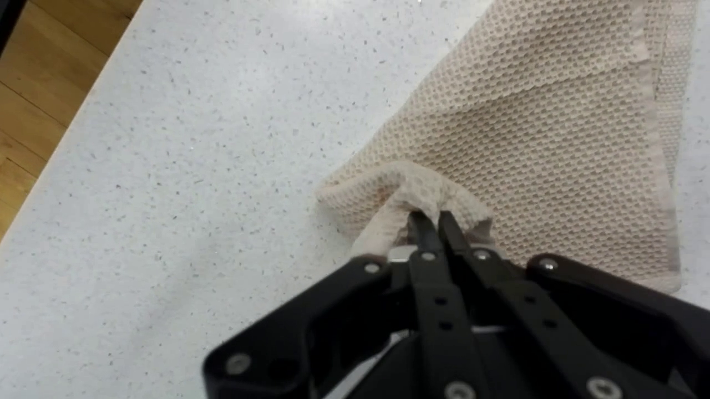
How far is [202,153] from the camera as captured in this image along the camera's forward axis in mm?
272

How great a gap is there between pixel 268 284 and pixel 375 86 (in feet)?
0.51

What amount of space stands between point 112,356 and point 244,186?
0.537 feet

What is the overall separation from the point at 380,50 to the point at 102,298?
10.27 inches

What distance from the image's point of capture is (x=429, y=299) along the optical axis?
0.319 feet

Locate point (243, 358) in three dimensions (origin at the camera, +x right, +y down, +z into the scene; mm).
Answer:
(-24, 34, 85)

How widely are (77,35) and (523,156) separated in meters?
1.29

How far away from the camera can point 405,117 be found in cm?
25.5

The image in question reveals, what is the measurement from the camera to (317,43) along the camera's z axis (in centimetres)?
25.9

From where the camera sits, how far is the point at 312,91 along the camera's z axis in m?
0.26

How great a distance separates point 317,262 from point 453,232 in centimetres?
15.4

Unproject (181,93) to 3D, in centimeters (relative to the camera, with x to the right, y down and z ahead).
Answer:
(-11.6, -6.6, 26.5)

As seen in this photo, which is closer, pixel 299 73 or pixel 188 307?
pixel 299 73

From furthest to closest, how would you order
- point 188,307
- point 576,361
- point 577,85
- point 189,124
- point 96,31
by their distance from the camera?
point 96,31 → point 188,307 → point 189,124 → point 577,85 → point 576,361

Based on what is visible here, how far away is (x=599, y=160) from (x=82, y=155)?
34.0 centimetres

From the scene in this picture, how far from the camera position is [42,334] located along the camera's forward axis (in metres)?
0.30

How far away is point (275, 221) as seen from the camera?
0.28 meters

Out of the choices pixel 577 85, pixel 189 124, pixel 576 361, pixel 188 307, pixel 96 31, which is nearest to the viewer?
pixel 576 361

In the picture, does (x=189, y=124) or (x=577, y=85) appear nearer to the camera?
(x=577, y=85)

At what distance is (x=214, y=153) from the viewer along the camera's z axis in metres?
0.27

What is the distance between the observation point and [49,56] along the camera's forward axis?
111.8 centimetres

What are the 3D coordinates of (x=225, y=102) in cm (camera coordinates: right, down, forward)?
(-8.7, -6.1, 26.6)
